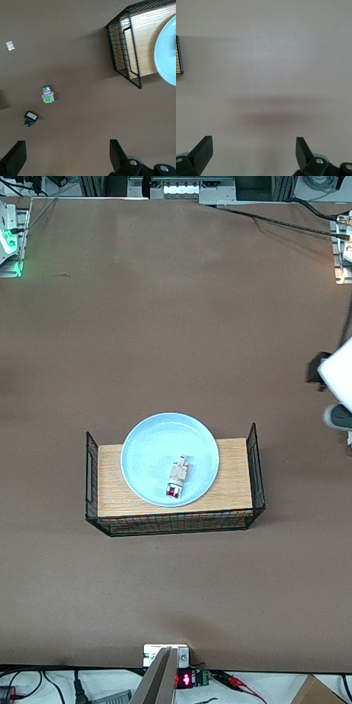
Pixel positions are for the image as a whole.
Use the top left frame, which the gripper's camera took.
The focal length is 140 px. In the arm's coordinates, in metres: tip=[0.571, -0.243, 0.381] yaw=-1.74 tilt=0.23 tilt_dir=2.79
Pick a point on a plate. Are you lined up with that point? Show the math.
Plate: pixel (173, 60)
Going straight down, the gripper lands at: (79, 74)
Error right in the picture ≈ 0.242 m
Error up in the picture ≈ 0.067 m
Picture right, in the arm's axes = (cos(yaw), sin(yaw)) = (cos(-1.74), sin(-1.74)) = (-0.168, -0.986)
Picture up, in the arm's axes = (-sin(yaw), cos(yaw)) = (0.986, -0.168)
Move = error right · picture right + error up · picture up = 0.242 · (-0.168, -0.986) + 0.067 · (0.986, -0.168) = (0.025, -0.250) m
Target = tip + move = (0.571, -0.243) + (0.025, -0.250) = (0.596, -0.493) m
Distance to move = √(0.025² + (-0.250)²) = 0.251 m
Lined up (within 0.02 m)? 0.251 ≥ 0.02, so no
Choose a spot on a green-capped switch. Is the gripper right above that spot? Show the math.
Green-capped switch: pixel (47, 94)
Going straight down, the gripper lands at: (79, 74)
Error right in the picture ≈ -0.120 m
Error up in the picture ≈ -0.073 m
Picture right, in the arm's axes = (cos(yaw), sin(yaw)) = (cos(-1.74), sin(-1.74)) = (-0.168, -0.986)
Picture up, in the arm's axes = (-sin(yaw), cos(yaw)) = (0.986, -0.168)
Move = error right · picture right + error up · picture up = -0.120 · (-0.168, -0.986) + (-0.073) · (0.986, -0.168) = (-0.052, 0.131) m
Target = tip + move = (0.571, -0.243) + (-0.052, 0.131) = (0.519, -0.112) m
Distance to move = √((-0.052)² + 0.131²) = 0.141 m
Lined up (within 0.02 m)? 0.141 ≥ 0.02, so no
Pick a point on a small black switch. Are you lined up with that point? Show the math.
Small black switch: pixel (30, 118)
Going straight down, the gripper lands at: (79, 74)
Error right in the picture ≈ -0.196 m
Error up in the picture ≈ -0.170 m
Picture right, in the arm's axes = (cos(yaw), sin(yaw)) = (cos(-1.74), sin(-1.74)) = (-0.168, -0.986)
Picture up, in the arm's axes = (-sin(yaw), cos(yaw)) = (0.986, -0.168)
Move = error right · picture right + error up · picture up = -0.196 · (-0.168, -0.986) + (-0.170) · (0.986, -0.168) = (-0.135, 0.222) m
Target = tip + move = (0.571, -0.243) + (-0.135, 0.222) = (0.436, -0.021) m
Distance to move = √((-0.135)² + 0.222²) = 0.260 m
Lined up (within 0.02 m)? 0.260 ≥ 0.02, so no
